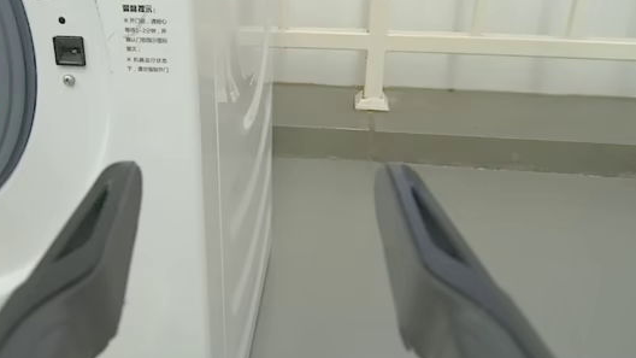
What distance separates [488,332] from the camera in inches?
3.12

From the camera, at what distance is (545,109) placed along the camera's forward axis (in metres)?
1.410

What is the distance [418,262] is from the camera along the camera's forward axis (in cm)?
9.0

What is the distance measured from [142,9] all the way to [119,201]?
0.306 m

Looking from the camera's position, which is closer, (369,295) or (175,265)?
(175,265)

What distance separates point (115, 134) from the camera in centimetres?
41.1

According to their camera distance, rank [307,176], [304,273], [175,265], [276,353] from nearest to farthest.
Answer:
[175,265]
[276,353]
[304,273]
[307,176]

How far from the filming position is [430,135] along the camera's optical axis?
1.274 metres

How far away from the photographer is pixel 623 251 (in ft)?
3.451

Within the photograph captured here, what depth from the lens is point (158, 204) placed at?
0.436 meters

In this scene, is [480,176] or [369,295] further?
[480,176]

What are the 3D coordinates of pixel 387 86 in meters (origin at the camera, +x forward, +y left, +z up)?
(1.508, -0.169, 0.235)

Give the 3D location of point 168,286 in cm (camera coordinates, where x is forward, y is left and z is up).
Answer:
(47.4, 12.2, -8.7)

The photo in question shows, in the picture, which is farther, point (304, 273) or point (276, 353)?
point (304, 273)

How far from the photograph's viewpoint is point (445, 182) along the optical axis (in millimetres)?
1240

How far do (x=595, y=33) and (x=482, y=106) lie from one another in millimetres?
283

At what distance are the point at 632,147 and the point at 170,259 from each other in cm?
108.8

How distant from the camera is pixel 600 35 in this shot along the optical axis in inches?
53.46

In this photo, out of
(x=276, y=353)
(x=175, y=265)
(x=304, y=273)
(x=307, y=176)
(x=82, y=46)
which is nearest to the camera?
(x=82, y=46)

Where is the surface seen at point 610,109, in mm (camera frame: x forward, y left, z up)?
(1418, -653, 161)

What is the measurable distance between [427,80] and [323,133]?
1.165 feet

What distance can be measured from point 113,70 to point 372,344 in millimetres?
573

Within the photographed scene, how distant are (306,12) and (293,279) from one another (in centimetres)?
73.2
